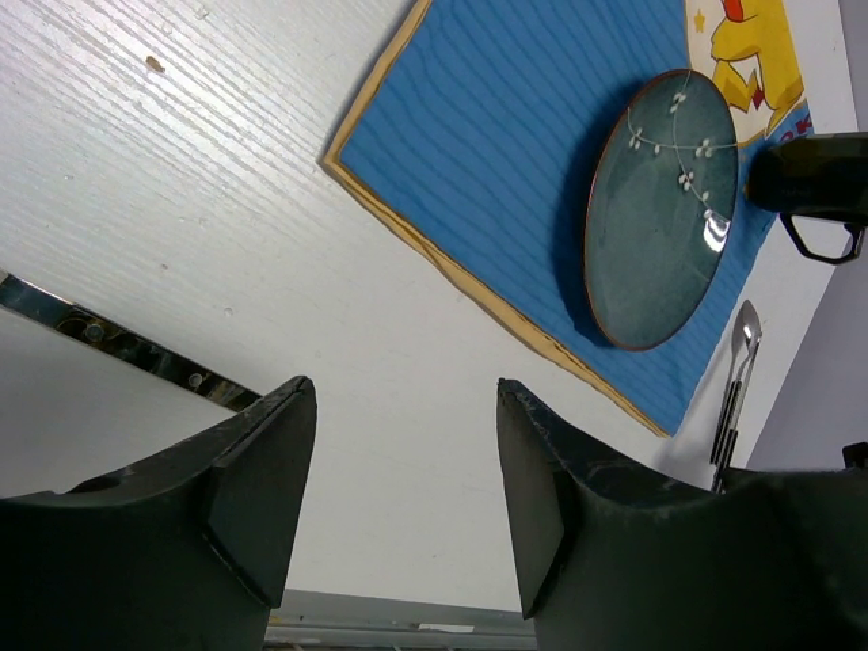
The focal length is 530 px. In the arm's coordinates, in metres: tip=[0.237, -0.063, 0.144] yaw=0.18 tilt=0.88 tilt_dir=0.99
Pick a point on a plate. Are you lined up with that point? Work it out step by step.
Plate: pixel (661, 204)
Going straight down, the gripper lands at: (231, 303)
Gap right in the picture ≈ 0.345 m
Gap up in the picture ≈ 0.032 m
Picture right, in the arm's axes = (cos(yaw), sin(yaw)) = (cos(0.18), sin(0.18)) = (0.984, 0.179)
Picture up, in the arm's axes = (-sin(yaw), cos(yaw)) = (-0.179, 0.984)
Move = gap right × picture right + gap up × picture up = 0.345 × (0.984, 0.179) + 0.032 × (-0.179, 0.984) = (0.334, 0.093) m
Target = tip + move = (0.237, -0.063) + (0.334, 0.093) = (0.571, 0.030) m
Length of the move = √(0.334² + 0.093²) = 0.347 m
Lined up (within 0.02 m)? 0.347 ≥ 0.02, so no
